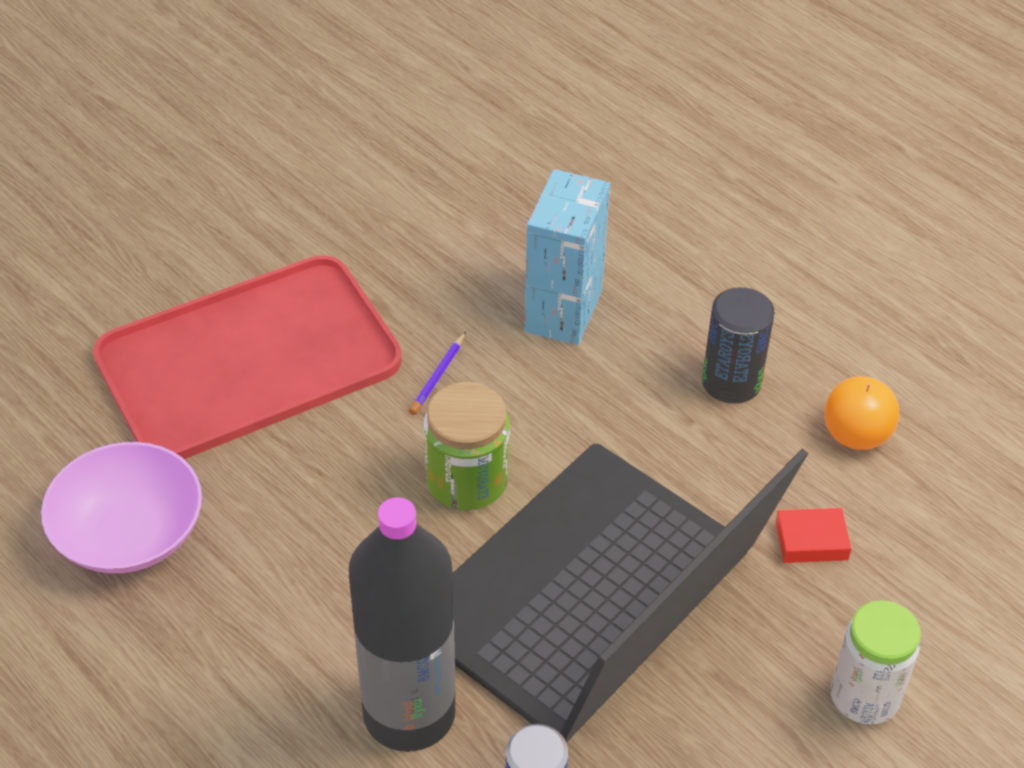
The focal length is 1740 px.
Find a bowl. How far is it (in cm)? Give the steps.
Location: (122, 507)
Opposite edges: (42, 507), (199, 507)
Span in pixels = 199 - 42 = 157 px
True span ≈ 15.5 cm
Distance = focal length × true span / span in pixels = 1740 × 15.5 / 157 = 171.8 cm
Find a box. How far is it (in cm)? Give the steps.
Location: (565, 256)
Opposite edges: (558, 339), (570, 174)
Span in pixels = √((570 - 558)² + (339 - 174)²) = 165 px
True span ≈ 18.8 cm
Distance = focal length × true span / span in pixels = 1740 × 18.8 / 165 = 198.3 cm
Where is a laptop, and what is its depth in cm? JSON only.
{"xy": [592, 585], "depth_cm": 172.4}
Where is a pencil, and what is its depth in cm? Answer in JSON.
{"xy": [436, 376], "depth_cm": 190.7}
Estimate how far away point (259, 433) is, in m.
1.863
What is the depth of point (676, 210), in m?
2.100
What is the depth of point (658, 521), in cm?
177.6
